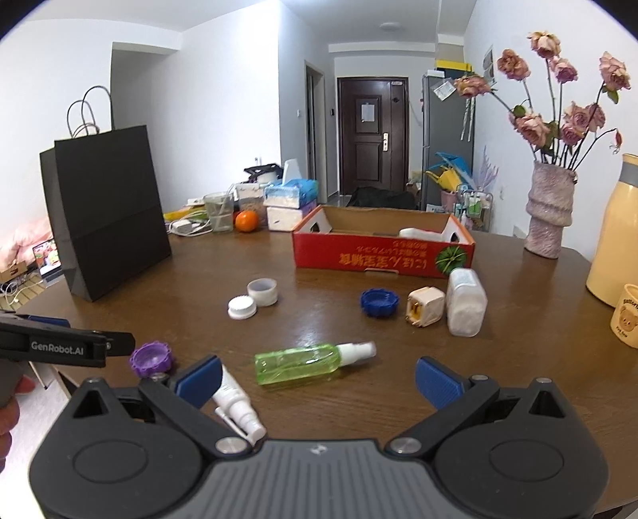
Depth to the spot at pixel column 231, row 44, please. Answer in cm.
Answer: 232.2 centimetres
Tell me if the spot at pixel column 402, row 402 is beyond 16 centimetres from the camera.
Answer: Yes
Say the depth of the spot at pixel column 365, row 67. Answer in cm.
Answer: 383.7 centimetres
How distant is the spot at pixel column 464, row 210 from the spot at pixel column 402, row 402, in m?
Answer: 2.154 metres
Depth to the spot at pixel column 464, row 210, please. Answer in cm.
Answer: 203.1 centimetres
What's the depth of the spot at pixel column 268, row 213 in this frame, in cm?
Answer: 76.0 centimetres
